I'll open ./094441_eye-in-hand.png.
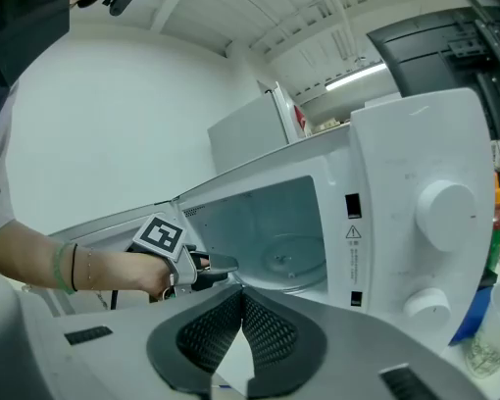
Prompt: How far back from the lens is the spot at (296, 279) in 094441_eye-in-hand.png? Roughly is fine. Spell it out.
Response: Two hundred forty-five millimetres.

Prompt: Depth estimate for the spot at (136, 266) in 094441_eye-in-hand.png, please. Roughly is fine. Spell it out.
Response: One hundred fifty-five millimetres.

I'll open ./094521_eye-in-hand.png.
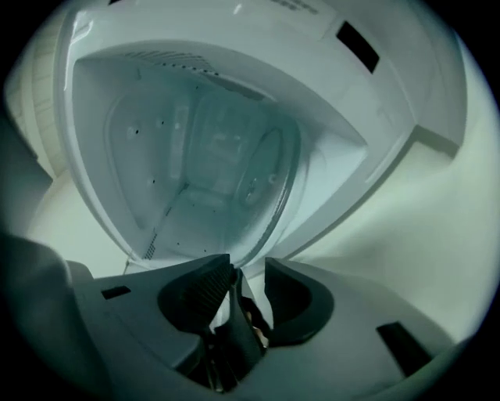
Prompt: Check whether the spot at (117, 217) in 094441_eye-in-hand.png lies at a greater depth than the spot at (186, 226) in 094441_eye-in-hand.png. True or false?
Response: False.

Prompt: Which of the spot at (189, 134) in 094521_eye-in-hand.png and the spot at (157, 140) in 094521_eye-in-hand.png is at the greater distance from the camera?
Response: The spot at (189, 134) in 094521_eye-in-hand.png.

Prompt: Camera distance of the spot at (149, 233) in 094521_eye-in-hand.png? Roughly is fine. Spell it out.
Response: One hundred ninety-one millimetres.

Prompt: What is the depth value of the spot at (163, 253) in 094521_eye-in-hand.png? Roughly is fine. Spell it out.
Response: Two hundred millimetres.

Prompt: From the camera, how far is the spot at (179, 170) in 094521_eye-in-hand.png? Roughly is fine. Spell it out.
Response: Two hundred eighty-two millimetres.

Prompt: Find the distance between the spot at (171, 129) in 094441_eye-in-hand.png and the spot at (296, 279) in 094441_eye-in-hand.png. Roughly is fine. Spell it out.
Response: One thousand eighty-nine millimetres.

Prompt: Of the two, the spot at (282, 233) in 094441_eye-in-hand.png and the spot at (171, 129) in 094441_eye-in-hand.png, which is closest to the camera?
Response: The spot at (282, 233) in 094441_eye-in-hand.png.

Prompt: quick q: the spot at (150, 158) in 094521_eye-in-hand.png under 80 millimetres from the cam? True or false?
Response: False.

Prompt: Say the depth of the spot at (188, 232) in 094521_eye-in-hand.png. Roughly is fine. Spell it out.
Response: Two hundred sixty-six millimetres.

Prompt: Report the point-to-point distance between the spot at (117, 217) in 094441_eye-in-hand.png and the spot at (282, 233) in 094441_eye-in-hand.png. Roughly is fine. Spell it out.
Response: Four hundred twenty-one millimetres.

